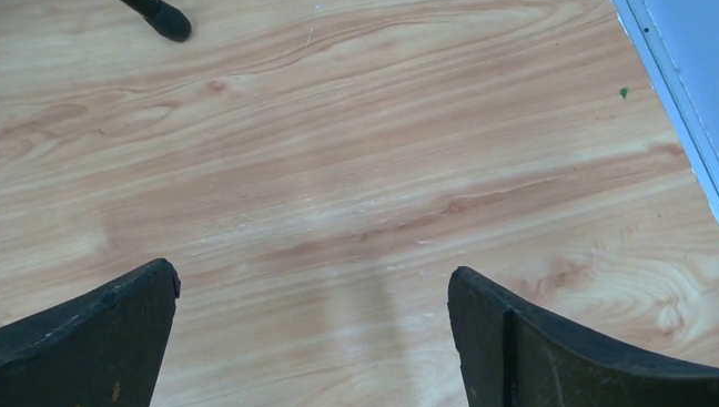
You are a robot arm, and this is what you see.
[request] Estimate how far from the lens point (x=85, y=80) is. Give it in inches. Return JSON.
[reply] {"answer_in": 11.1}
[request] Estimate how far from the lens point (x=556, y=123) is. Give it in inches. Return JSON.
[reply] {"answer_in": 11.7}
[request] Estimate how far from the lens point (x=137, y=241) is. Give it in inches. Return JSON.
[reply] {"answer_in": 10.2}
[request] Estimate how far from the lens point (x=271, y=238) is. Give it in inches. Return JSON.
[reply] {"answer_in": 10.5}
